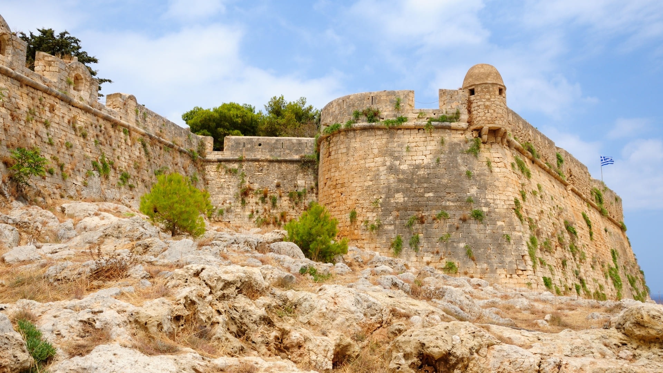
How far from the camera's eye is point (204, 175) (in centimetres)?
1820

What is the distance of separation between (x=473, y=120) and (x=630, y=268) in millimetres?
13805

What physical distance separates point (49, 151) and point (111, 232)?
15.2 ft

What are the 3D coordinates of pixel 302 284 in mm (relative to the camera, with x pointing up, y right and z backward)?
(-1276, -376, -8055)

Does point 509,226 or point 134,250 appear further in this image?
point 509,226

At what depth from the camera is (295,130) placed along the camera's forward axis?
87.6 feet

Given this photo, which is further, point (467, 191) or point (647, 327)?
point (467, 191)

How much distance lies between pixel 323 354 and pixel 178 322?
1.43m

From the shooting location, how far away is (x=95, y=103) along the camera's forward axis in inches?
552

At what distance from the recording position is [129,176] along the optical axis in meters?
14.6

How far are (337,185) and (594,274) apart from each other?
29.1 feet

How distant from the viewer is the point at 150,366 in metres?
4.59

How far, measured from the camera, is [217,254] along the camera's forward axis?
8.77m

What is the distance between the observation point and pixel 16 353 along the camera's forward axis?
4.25m

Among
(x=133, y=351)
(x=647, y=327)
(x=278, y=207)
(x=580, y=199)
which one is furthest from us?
(x=580, y=199)

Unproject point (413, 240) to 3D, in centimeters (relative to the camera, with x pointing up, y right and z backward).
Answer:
(-123, 188, -1415)

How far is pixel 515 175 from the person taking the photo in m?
15.5

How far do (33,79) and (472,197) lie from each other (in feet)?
32.0

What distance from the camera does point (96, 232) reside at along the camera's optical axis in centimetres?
870

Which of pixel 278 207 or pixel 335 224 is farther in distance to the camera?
pixel 278 207

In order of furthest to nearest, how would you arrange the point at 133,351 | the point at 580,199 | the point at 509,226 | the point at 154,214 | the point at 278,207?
the point at 580,199
the point at 278,207
the point at 509,226
the point at 154,214
the point at 133,351

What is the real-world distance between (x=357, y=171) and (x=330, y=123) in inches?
68.3

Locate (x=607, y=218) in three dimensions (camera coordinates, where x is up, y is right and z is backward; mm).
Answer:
(-1294, 11078, -24766)
